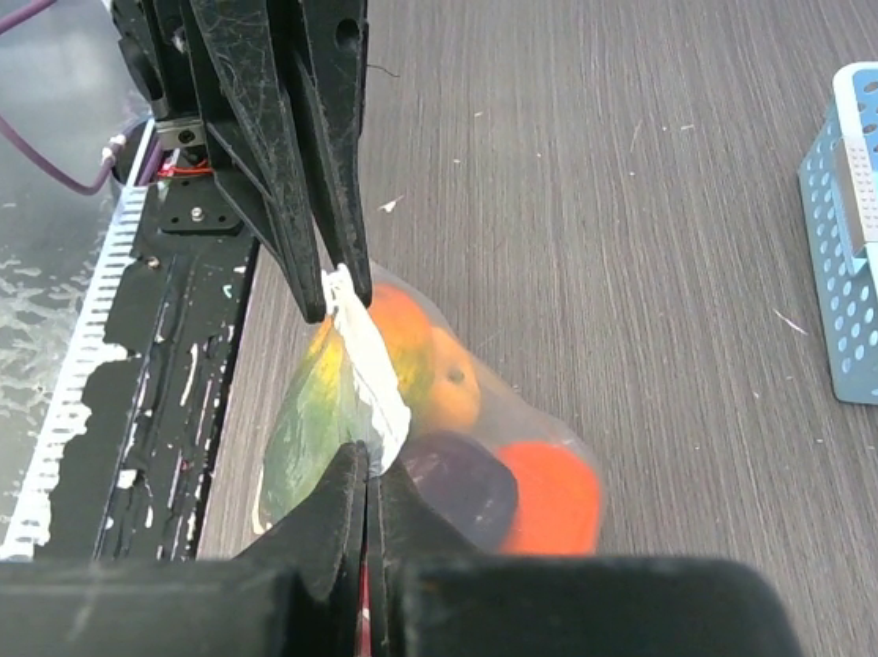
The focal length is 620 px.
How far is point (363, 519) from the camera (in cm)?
10.0
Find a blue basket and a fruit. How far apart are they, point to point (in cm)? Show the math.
Blue basket: pixel (845, 169), depth ~ 35.7 cm
Fruit: pixel (558, 484), depth ~ 26.1 cm
Gap across the image ~ 25.9 cm
Depth gap = 35.7 - 26.1 = 9.6 cm
Straight-line distance = sqrt(gap across the image**2 + depth gap**2) = sqrt(25.9**2 + 9.6**2) = 27.6 cm
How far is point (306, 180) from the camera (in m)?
0.194
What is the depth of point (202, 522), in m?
0.393
